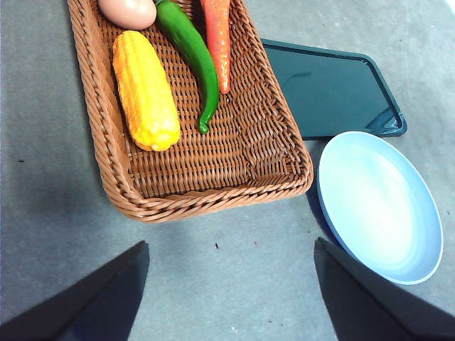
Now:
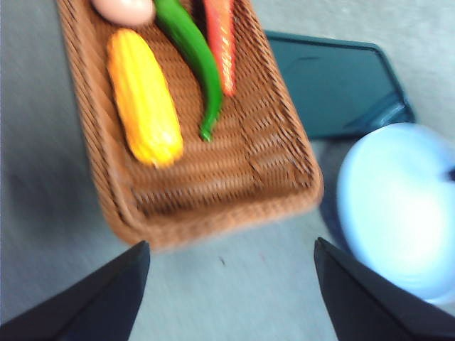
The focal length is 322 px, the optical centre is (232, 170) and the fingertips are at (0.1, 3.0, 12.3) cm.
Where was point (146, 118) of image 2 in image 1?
[148, 107]
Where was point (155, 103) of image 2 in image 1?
[156, 93]
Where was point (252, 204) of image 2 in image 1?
[247, 189]
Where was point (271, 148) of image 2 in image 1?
[264, 140]
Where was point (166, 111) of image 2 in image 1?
[166, 101]
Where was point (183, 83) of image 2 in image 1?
[183, 82]
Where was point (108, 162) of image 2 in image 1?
[111, 143]
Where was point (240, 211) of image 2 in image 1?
[236, 195]
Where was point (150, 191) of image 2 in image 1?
[149, 176]
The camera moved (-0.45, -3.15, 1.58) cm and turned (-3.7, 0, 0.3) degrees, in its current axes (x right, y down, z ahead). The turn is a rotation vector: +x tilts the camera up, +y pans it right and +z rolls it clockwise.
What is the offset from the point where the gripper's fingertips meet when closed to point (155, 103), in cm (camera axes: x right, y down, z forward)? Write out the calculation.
In image 1: (156, 93)
Lens distortion: small
With the camera's turn undone = (156, 93) rotated by (3.7, 0, -0.3) degrees = (154, 71)
Disparity in y = 71 − 103 = -32 px
Pixels from centre = 71 − 170 = -99 px
Depth = (focal length × move down − pixels from centre × move ahead) / disparity = (322 × (-3.15) − (-99) × 1.58) / (-32) = (-1014.3 − (-156.42)) / (-32) = -857.88 / (-32) = 26.8 cm
Right of the camera = (x − centre x) × depth / focal length = (155 − 232) × 26.8 / 322 = -6.4 cm
Down from the camera = (y − centre y) × depth / focal length = (103 − 170) × 26.8 / 322 = -5.6 cm
Offset = (right, down, depth) − fingertips = (-6.4, -5.6, 26.8) − (0.1, 3.0, 12.3) = (-6.5, -8.6, 14.5) cm
If I closed now, would that point be between the fingertips? no
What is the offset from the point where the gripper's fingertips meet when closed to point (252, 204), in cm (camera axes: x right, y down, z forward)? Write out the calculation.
In image 1: (247, 189)
Lens distortion: small
With the camera's turn undone = (247, 189) rotated by (3.7, 0, -0.3) degrees = (247, 168)
Disparity in y = 168 − 204 = -36 px
Pixels from centre = 168 − 170 = -2 px
Depth = (focal length × move down − pixels from centre × move ahead) / disparity = (322 × (-3.15) − (-2) × 1.58) / (-36) = (-1014.3 − (-3.16)) / (-36) = -1011.14 / (-36) = 28.1 cm
Right of the camera = (x − centre x) × depth / focal length = (252 − 232) × 28.1 / 322 = 1.7 cm
Down from the camera = (y − centre y) × depth / focal length = (204 − 170) × 28.1 / 322 = 3.0 cm
Offset = (right, down, depth) − fingertips = (1.7, 3.0, 28.1) − (0.1, 3.0, 12.3) = (1.6, 0.0, 15.8) cm
If I closed now, would that point be between the fingertips? no
